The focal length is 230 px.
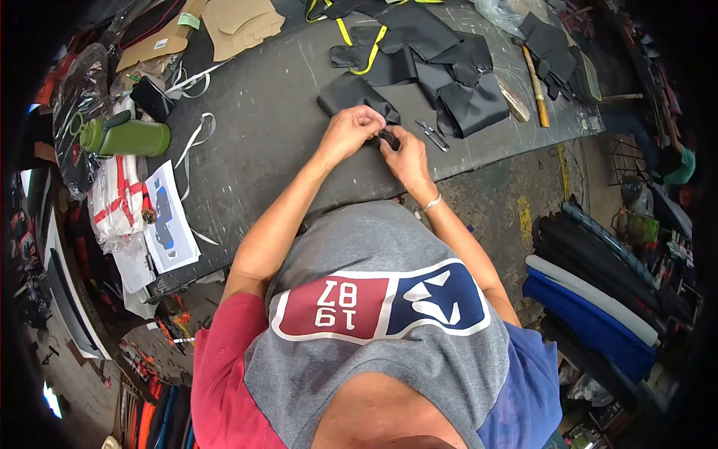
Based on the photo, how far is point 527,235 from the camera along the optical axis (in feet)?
5.27

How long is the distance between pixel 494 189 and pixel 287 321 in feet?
5.38

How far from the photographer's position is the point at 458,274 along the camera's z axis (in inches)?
10.44

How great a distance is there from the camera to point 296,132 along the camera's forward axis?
0.46 m

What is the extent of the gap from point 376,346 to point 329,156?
281 mm

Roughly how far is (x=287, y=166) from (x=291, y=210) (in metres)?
0.19

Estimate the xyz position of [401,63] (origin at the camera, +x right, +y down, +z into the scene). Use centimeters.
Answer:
(8.8, -39.8, 42.1)

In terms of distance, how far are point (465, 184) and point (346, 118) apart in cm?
130.5

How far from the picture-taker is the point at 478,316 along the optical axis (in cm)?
21.1

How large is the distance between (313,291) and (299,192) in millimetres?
161

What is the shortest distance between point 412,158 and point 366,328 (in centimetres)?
29.6

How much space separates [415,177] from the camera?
0.39m

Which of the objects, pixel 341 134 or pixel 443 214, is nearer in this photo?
pixel 341 134

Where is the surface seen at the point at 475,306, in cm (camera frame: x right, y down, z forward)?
(12.2, 7.9, 22.2)

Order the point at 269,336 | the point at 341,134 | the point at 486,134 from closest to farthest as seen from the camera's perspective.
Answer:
the point at 269,336, the point at 341,134, the point at 486,134

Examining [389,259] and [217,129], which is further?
[217,129]

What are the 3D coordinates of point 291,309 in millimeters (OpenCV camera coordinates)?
(-81, 84, 240)

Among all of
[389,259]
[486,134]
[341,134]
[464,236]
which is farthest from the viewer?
[486,134]

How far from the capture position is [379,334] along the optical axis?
0.22 meters

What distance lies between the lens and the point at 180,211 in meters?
0.46

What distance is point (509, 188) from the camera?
4.842ft

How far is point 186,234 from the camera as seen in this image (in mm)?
473

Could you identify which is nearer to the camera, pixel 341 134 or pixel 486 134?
pixel 341 134
